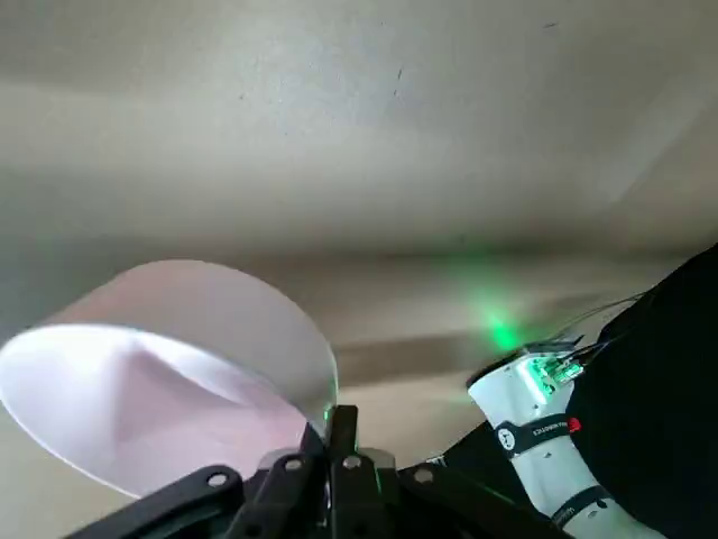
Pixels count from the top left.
Which of the spot at pixel (356, 303) and the spot at pixel (307, 122) is the camera farther from?
1: the spot at pixel (307, 122)
2: the spot at pixel (356, 303)

2

Depth reading at the spot at pixel (557, 281)?
1: 578 mm
2: 391 mm
3: 853 mm

1

Judge whether the spot at pixel (181, 34) lies more than 97 mm away from the camera.
1: Yes
2: No

1

Which one is deeper in the image, the spot at pixel (673, 184) or the spot at pixel (26, 248)?
1: the spot at pixel (26, 248)
2: the spot at pixel (673, 184)

2

Based on this photo, what's the distance between the spot at pixel (673, 184) and the spot at pixel (557, 281)?
1: 58 mm
2: 99 mm
3: 171 mm

3

Could you estimate how far the spot at pixel (64, 248) is from the camera?
1: 620 mm
2: 286 mm

2

